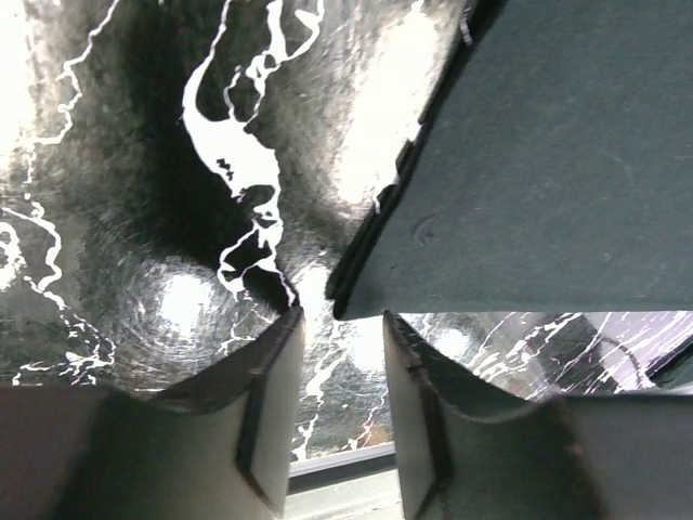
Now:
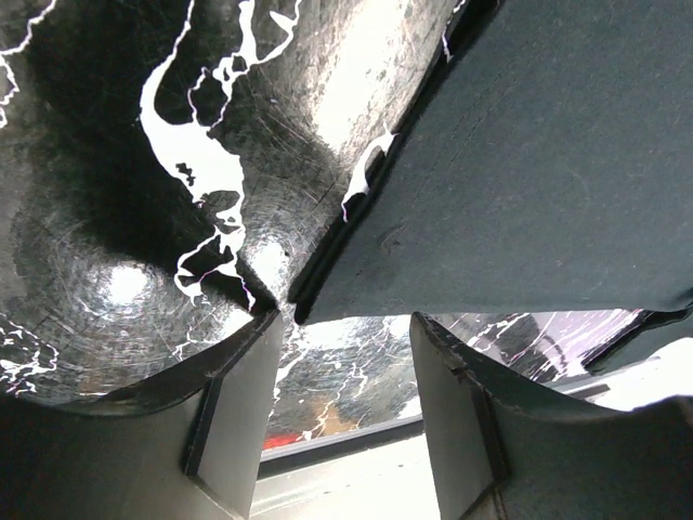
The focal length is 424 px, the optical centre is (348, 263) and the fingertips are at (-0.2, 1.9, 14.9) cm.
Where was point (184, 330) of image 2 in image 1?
[228, 327]
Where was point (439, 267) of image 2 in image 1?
[476, 260]
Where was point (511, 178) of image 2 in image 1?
[545, 164]
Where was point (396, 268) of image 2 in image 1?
[432, 261]
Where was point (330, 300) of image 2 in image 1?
[366, 295]
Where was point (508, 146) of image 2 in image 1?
[539, 130]
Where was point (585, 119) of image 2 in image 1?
[620, 99]
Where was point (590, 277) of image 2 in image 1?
[645, 274]
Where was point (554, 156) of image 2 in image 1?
[591, 139]
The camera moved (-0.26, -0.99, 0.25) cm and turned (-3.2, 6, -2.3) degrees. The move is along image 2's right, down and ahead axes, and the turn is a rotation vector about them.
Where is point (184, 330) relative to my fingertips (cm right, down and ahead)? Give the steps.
Same point in image 1: (228, 327)
Lens distortion: small
With the camera's turn undone = (228, 327) rotated by (3.2, -6, 2.3) degrees = (177, 299)
Disparity in y = 299 − 330 = -31 px
Pixels from centre = 299 − 263 = 36 px
Depth = (focal length × move down − pixels from centre × move ahead) ÷ disparity = (424 × (-0.99) − 36 × 0.25) ÷ (-31) = (-419.76 − 9) ÷ (-31) = -428.76 ÷ (-31) = 13.8 cm
Right of the camera = (x − centre x) × depth ÷ focal length = (184 − 348) × 13.8 ÷ 424 = -5.3 cm
Down from the camera = (y − centre y) × depth ÷ focal length = (330 − 263) × 13.8 ÷ 424 = 2.2 cm
Offset = (right, down, depth) − fingertips = (-5.3, 2.2, 13.8) − (-0.2, 1.9, 14.9) = (-5.1, 0.3, -1.1) cm
Between the fingers? no
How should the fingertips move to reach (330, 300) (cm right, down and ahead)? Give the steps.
Same point in image 1: (366, 295)
Lens distortion: small
With the camera's turn undone = (366, 295) rotated by (3.2, -6, 2.3) degrees = (321, 271)
Disparity in y = 271 − 300 = -29 px
Pixels from centre = 271 − 263 = 8 px
Depth = (focal length × move down − pixels from centre × move ahead) ÷ disparity = (424 × (-0.99) − 8 × 0.25) ÷ (-29) = (-419.76 − 2) ÷ (-29) = -421.76 ÷ (-29) = 14.5 cm
Right of the camera = (x − centre x) × depth ÷ focal length = (330 − 348) × 14.5 ÷ 424 = -0.6 cm
Down from the camera = (y − centre y) × depth ÷ focal length = (300 − 263) × 14.5 ÷ 424 = 1.3 cm
Offset = (right, down, depth) − fingertips = (-0.6, 1.3, 14.5) − (-0.2, 1.9, 14.9) = (-0.4, -0.6, -0.4) cm
Between the fingers? yes
